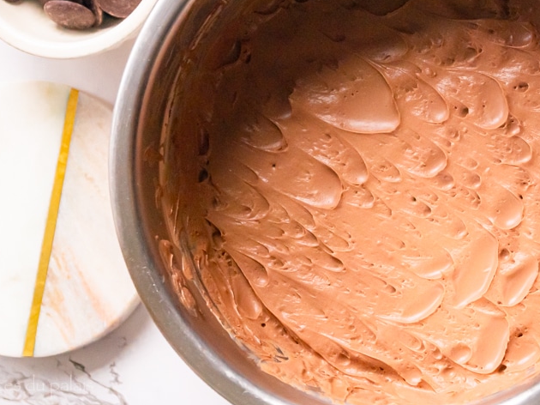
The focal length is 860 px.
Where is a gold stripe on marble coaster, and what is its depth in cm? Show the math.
Pixel: (49, 225)
Opposite edges: (25, 356), (73, 87)
Size in pixels = sqrt((73 - 25)^2 + (356 - 87)^2) = 273 px
Actual size ≈ 10.6 cm
Depth = focal length * actual size / size in pixels = 860 * 10.6 / 273 = 33.4 cm
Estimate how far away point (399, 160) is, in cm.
29.4
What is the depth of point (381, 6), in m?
0.296
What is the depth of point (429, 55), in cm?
29.4
